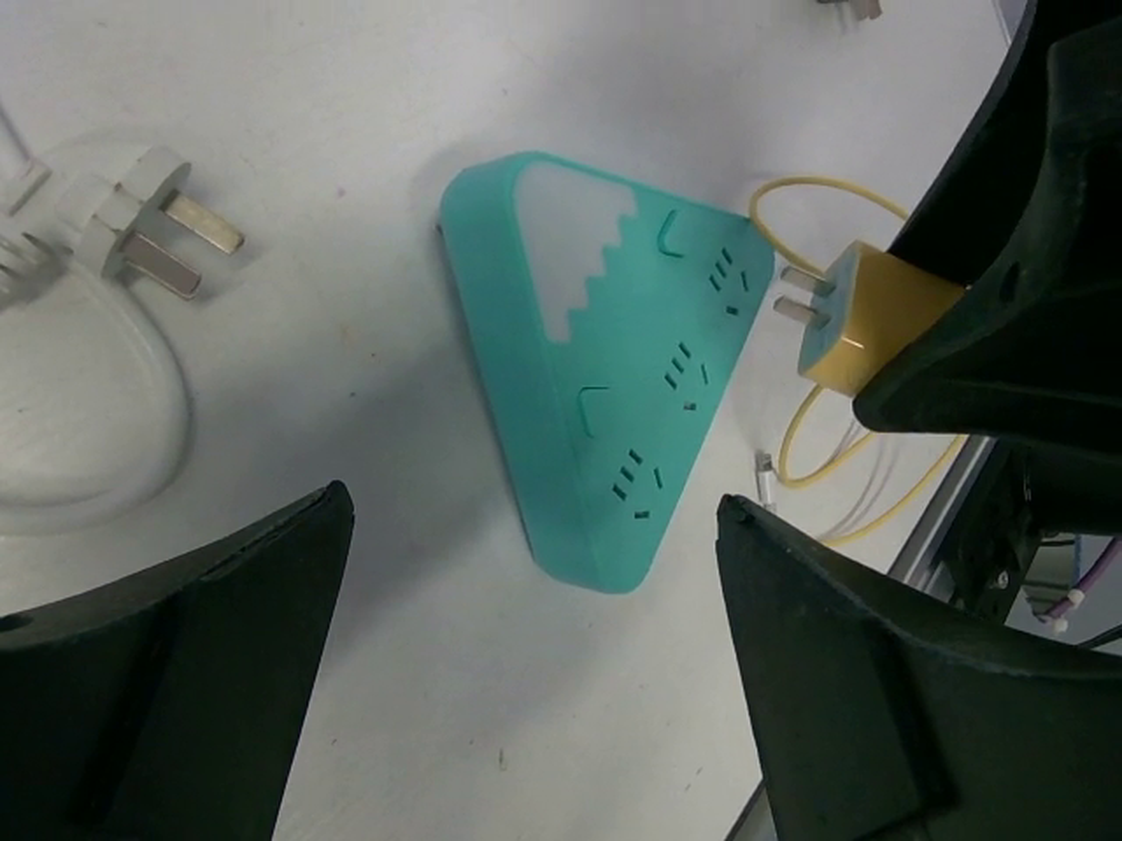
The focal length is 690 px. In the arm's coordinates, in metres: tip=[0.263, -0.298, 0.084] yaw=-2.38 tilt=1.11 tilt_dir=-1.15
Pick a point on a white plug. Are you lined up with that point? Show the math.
White plug: at (149, 219)
Going straight down, the gripper lands at: (406, 504)
Gap right in the image ≈ -0.074 m
Gap up in the image ≈ 0.064 m
Image right, in the arm's axes = (cos(yaw), sin(yaw)) = (cos(-2.38), sin(-2.38)) = (-0.724, -0.690)
Image up, in the arm's axes = (-sin(yaw), cos(yaw)) = (0.690, -0.724)
Move = gap right × image right + gap up × image up = -0.074 × (-0.724, -0.690) + 0.064 × (0.690, -0.724) = (0.098, 0.005) m
New position = tip + move = (0.263, -0.298) + (0.098, 0.005) = (0.361, -0.293) m
Distance to move = √(0.098² + 0.005²) = 0.098 m
Lined up (within 0.02 m)? 0.098 ≥ 0.02, so no
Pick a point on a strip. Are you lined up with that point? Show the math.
Strip: at (588, 377)
Going straight down, the gripper lands at: (406, 504)
Gap right in the image ≈ 0.037 m
Gap up in the image ≈ 0.037 m
Image right, in the arm's axes = (cos(yaw), sin(yaw)) = (cos(-2.38), sin(-2.38)) = (-0.724, -0.690)
Image up, in the arm's axes = (-sin(yaw), cos(yaw)) = (0.690, -0.724)
Move = gap right × image right + gap up × image up = 0.037 × (-0.724, -0.690) + 0.037 × (0.690, -0.724) = (-0.001, -0.052) m
New position = tip + move = (0.263, -0.298) + (-0.001, -0.052) = (0.262, -0.350) m
Distance to move = √((-0.001)² + (-0.052)²) = 0.052 m
Lined up (within 0.02 m)? 0.052 ≥ 0.02, so no
